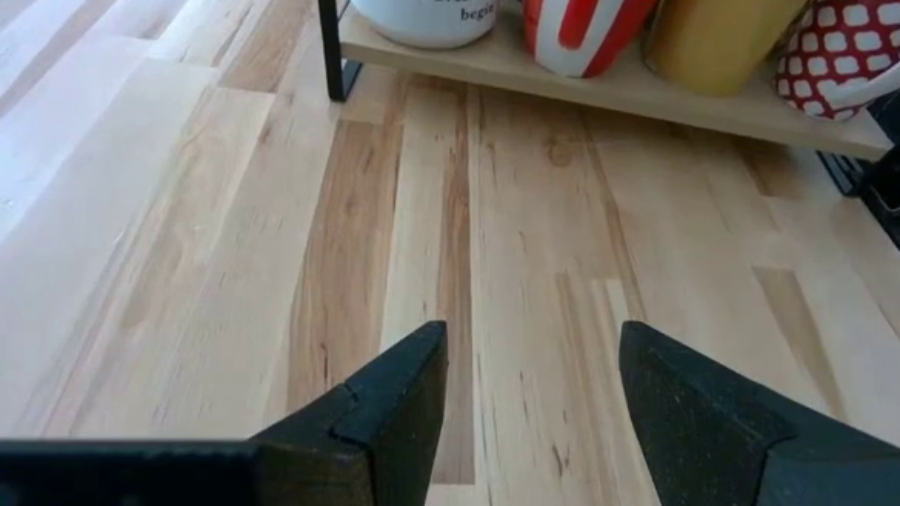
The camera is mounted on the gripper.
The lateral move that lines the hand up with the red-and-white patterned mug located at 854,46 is 222 millimetres right.
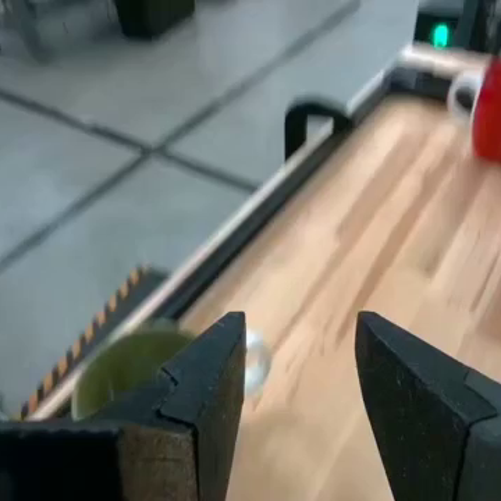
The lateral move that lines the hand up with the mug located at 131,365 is 106 millimetres left.
